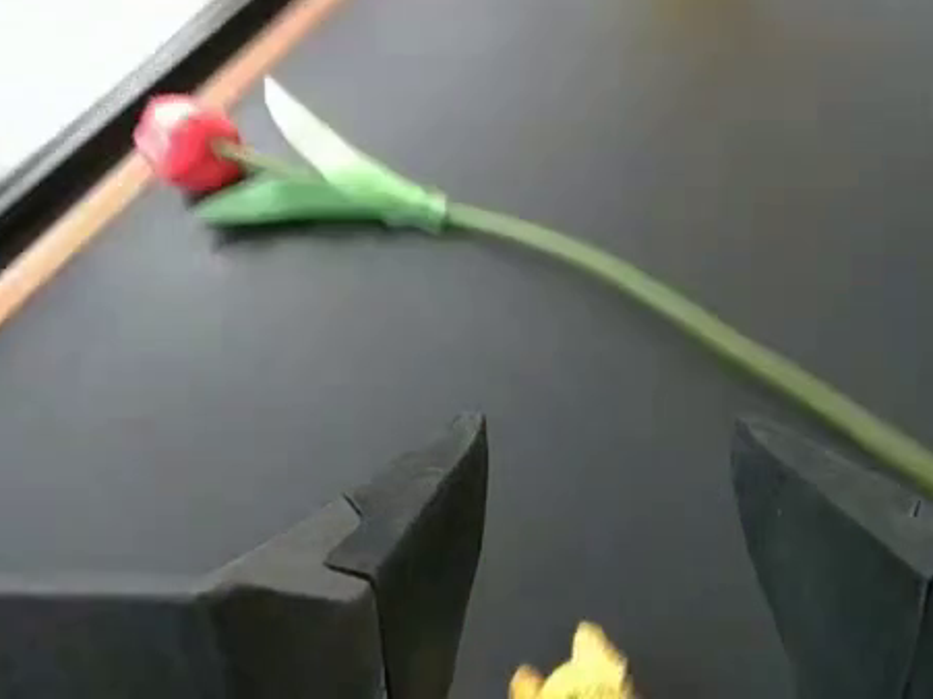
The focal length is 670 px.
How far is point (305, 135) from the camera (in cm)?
25.6
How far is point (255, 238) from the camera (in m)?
0.26
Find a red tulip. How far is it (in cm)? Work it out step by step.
Position in the image: (187, 141)
Opposite edges: (168, 181), (214, 110)
Span in pixels = sqrt((214 - 168)**2 + (181 - 110)**2) = 85 px
Real span ~ 3.3 cm
Distance from the camera = focal length * real span / span in pixels = 670 * 3.3 / 85 = 26.0 cm
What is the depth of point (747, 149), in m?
0.24
